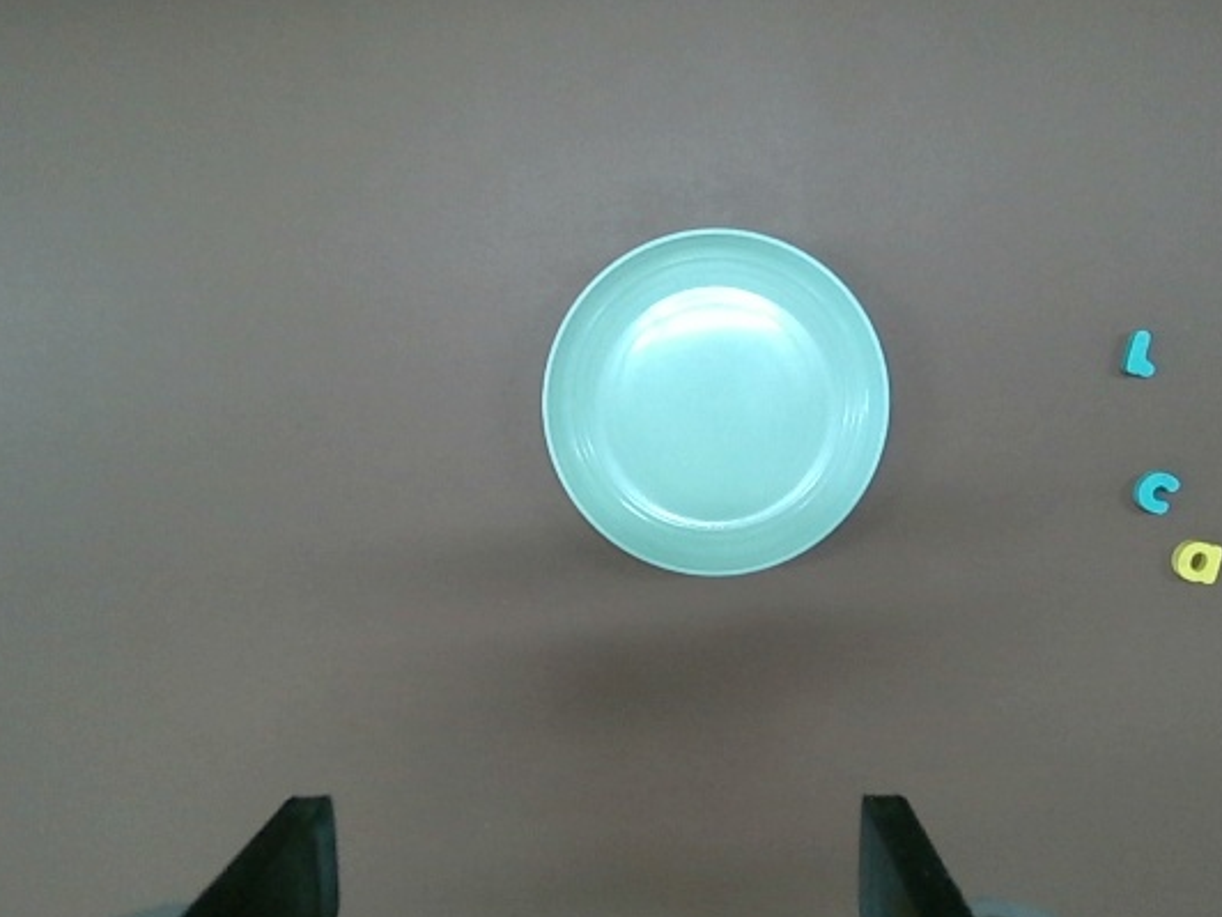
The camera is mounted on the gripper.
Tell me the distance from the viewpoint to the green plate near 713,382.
522 millimetres
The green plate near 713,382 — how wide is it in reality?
196 millimetres
